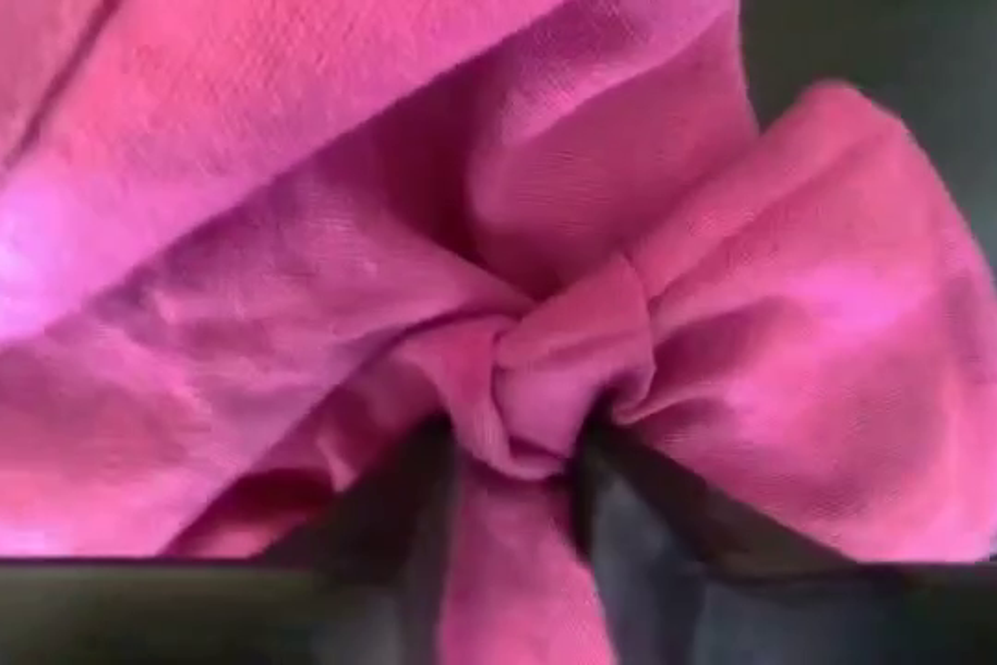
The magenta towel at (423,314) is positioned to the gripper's left.
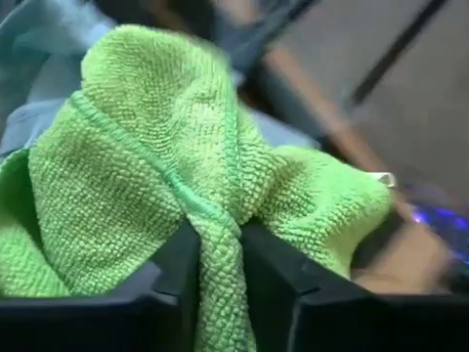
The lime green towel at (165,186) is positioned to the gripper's left.
